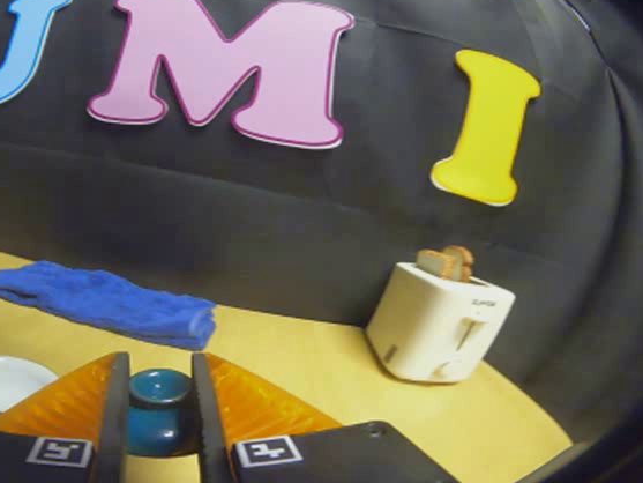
depth from camera for the spot at pixel x=94, y=301
Answer:
38.3 centimeters
Can you see whether the spot at pixel x=197, y=368 or the spot at pixel x=135, y=98 is farther from the camera?
Answer:
The spot at pixel x=135, y=98
Is the blue teacup lid @ x=158, y=388 nearer than 8 centimeters to the camera or not? (Y/N)
Answer:
N
Measure the straight-line distance from the spot at pixel x=401, y=341 to the blue teacup lid @ x=158, y=388.
Answer:
35.8 centimeters
Report the depth value at the spot at pixel x=401, y=341.
Answer:
41.7 centimeters
Who is nearer to the camera, the spot at pixel x=206, y=87 or the spot at pixel x=185, y=275?
Answer:
The spot at pixel x=206, y=87
I'd like the distance from the camera to the spot at pixel x=248, y=462.
Answer:
6.3 centimeters
distance from the spot at pixel x=135, y=98 to the spot at pixel x=248, y=462?
Answer:
52.2 centimeters
